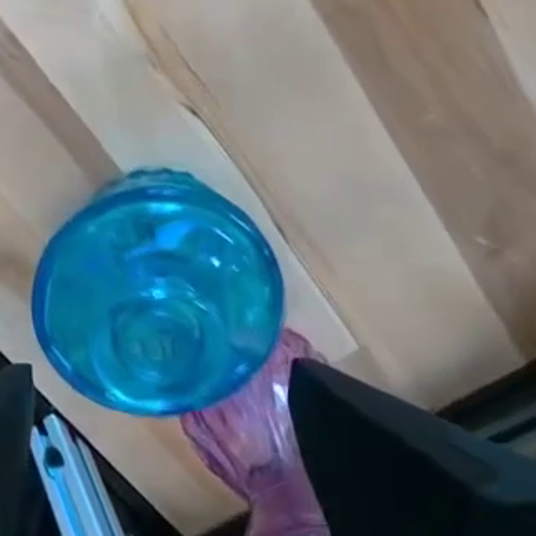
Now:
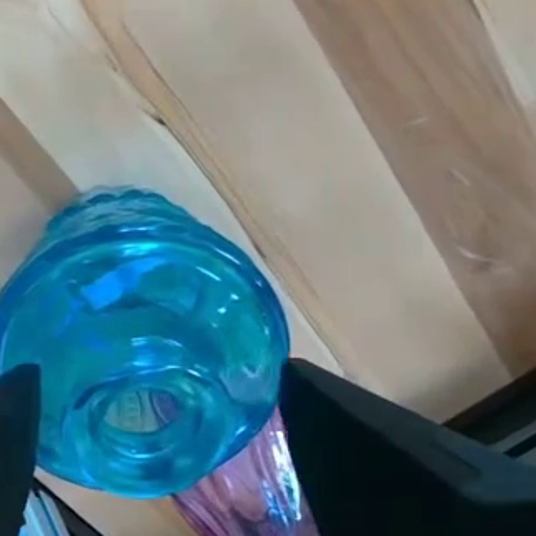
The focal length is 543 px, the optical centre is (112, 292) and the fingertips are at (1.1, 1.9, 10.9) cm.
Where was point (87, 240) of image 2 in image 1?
[119, 200]
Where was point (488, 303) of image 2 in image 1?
[500, 289]
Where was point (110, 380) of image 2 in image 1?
[131, 305]
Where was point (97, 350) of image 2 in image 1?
[123, 285]
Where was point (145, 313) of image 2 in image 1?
[165, 261]
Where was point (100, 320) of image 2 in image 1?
[126, 264]
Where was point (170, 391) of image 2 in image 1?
[180, 321]
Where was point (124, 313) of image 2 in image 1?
[146, 260]
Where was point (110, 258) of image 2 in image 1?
[138, 215]
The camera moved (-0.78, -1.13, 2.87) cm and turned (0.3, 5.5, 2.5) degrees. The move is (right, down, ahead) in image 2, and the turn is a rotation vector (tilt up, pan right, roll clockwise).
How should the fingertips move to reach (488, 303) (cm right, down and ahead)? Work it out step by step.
Match in image 1: (500, 289)
Lens distortion: small
Without the rotation = (500, 289) rotated by (-0.3, -5.5, -2.5) degrees = (426, 277)
Shift in x = 426 - 488 = -62 px
Pixels from centre = 426 - 112 = 314 px
Depth = (focal length * move right - pixels from centre * move ahead) / shift = (543 * (-0.78) - 314 * 2.87) / (-62) = (-423.54 - 901.18) / (-62) = -1324.72 / (-62) = 21.4 cm
Right of the camera ≈ 15.0 cm
Down from the camera ≈ 0.5 cm
Offset = (right, down, depth) - fingertips = (15.0, 0.5, 21.4) - (1.1, 1.9, 10.9) = (13.9, -1.4, 10.5) cm
Would closing now pinch that exact spot? no
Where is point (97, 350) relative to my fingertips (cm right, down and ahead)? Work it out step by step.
Match in image 1: (123, 285)
Lens distortion: small
Without the rotation = (123, 285) rotated by (-0.3, -5.5, -2.5) degrees = (71, 288)
Shift in y = 288 - 350 = -62 px
Pixels from centre = 288 - 292 = -4 px
Depth = (focal length * move down - pixels from centre * move ahead) / shift = (543 * (-1.13) - (-4) * 2.87) / (-62) = (-613.59 - (-11.48)) / (-62) = -602.11 / (-62) = 9.7 cm
Right of the camera = (x - centre x) * depth / focal length = (97 - 112) * 9.7 / 543 = -0.3 cm
Down from the camera = (y - centre y) * depth / focal length = (350 - 292) * 9.7 / 543 = 1.0 cm
Offset = (right, down, depth) - fingertips = (-0.3, 1.0, 9.7) - (1.1, 1.9, 10.9) = (-1.4, -0.9, -1.2) cm
Would closing now pinch that exact spot? maybe
